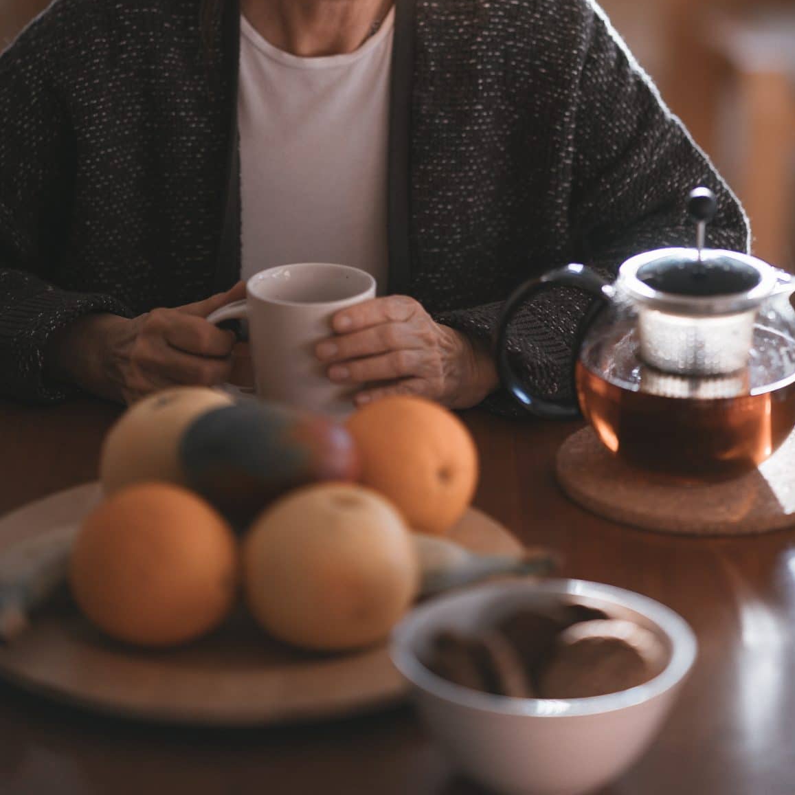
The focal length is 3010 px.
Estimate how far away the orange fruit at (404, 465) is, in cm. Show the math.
Edges: (413, 397), (413, 531)
Real size ≈ 7.2 cm
Apparent size = 531 - 397 = 134 px
Distance = focal length * real size / apparent size = 3010 * 7.2 / 134 = 161.7 cm
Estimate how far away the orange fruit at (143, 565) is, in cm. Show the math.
Edges: (69, 565), (238, 565)
Real size ≈ 8.5 cm
Apparent size = 238 - 69 = 169 px
Distance = focal length * real size / apparent size = 3010 * 8.5 / 169 = 151.4 cm
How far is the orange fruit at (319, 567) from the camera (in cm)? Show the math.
Edges: (242, 567), (419, 567)
Real size ≈ 8.9 cm
Apparent size = 419 - 242 = 177 px
Distance = focal length * real size / apparent size = 3010 * 8.9 / 177 = 151.4 cm
